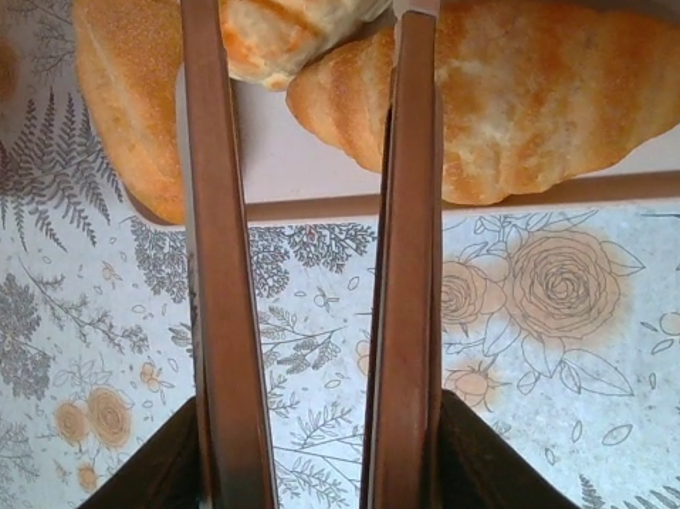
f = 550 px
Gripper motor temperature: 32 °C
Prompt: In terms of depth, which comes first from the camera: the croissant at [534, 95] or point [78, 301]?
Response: croissant at [534, 95]

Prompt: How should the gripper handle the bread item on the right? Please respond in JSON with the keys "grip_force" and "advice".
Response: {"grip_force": "gentle", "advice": "Close the jaws slowly around the middle and avoid crushing the item."}

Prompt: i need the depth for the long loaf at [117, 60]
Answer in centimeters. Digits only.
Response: 22.1

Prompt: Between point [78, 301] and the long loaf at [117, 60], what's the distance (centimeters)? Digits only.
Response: 18.0

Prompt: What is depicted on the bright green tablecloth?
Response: The tablecloth is whitish, with flowers and foliage.

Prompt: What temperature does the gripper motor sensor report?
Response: The gripper motor sensor reports a temperature of 32 °C.

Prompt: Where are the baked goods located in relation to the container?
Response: The baked goods are in a shallow, pale tray.

